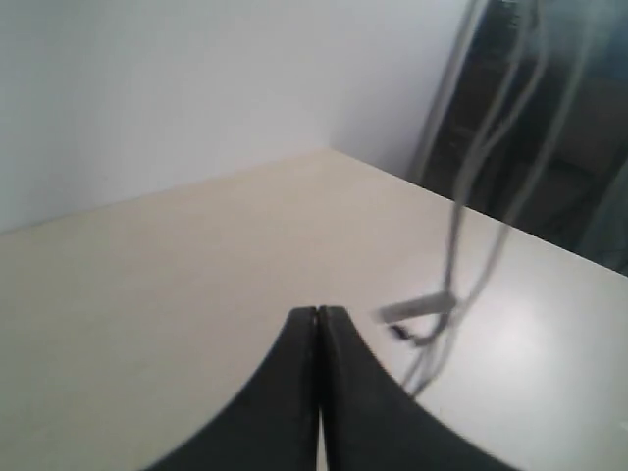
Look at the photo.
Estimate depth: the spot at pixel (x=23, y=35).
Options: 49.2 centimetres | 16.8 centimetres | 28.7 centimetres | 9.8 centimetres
49.2 centimetres
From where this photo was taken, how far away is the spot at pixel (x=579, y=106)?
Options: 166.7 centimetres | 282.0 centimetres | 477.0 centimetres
282.0 centimetres
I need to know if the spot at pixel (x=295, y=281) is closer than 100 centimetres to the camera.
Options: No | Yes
Yes
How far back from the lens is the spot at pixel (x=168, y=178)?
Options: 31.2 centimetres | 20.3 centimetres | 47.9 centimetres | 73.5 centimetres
73.5 centimetres
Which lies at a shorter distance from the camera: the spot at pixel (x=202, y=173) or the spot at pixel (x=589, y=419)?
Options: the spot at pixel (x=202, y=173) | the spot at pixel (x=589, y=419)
the spot at pixel (x=589, y=419)
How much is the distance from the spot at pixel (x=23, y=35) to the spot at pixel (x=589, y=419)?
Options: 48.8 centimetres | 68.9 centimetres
68.9 centimetres
